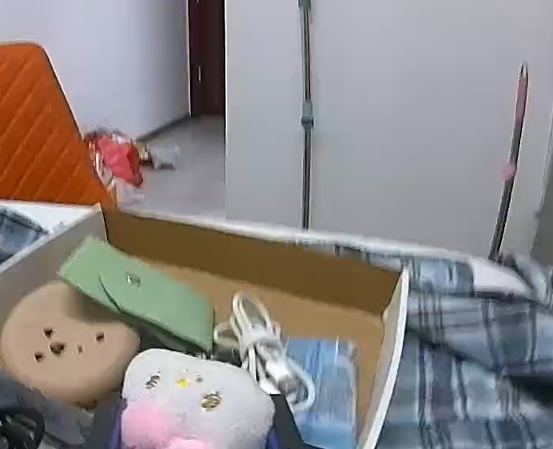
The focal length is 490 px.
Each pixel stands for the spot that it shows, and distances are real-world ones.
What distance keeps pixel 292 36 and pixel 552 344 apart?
1200 mm

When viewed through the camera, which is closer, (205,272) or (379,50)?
(205,272)

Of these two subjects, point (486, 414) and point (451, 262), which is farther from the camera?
point (451, 262)

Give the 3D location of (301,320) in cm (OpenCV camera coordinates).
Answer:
(1.7, 6.3, 32.1)

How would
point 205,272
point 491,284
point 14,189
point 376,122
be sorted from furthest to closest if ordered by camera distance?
point 376,122 → point 14,189 → point 491,284 → point 205,272

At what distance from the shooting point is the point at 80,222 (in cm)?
34.9

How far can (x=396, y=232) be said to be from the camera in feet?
4.686

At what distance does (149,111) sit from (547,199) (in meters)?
2.972

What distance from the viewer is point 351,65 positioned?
129.2 cm

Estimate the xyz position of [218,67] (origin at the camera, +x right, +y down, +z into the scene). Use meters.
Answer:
(-0.456, -1.351, 4.050)

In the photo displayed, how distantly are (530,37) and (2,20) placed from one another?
2.179m

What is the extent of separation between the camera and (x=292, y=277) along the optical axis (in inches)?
13.46

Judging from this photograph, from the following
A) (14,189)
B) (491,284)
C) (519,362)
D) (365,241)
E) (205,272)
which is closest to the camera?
(519,362)

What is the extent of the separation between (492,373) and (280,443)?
0.242 m

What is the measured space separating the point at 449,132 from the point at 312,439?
48.36 inches

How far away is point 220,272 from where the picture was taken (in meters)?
0.360

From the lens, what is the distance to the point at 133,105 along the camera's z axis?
3.301m

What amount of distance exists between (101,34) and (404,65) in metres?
2.232

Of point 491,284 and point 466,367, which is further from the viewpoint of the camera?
point 491,284

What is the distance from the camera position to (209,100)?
418.6cm

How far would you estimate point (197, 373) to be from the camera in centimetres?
11.2

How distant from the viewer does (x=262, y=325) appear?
290mm

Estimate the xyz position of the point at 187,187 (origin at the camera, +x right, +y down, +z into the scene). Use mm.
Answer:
(-499, -213, 2749)
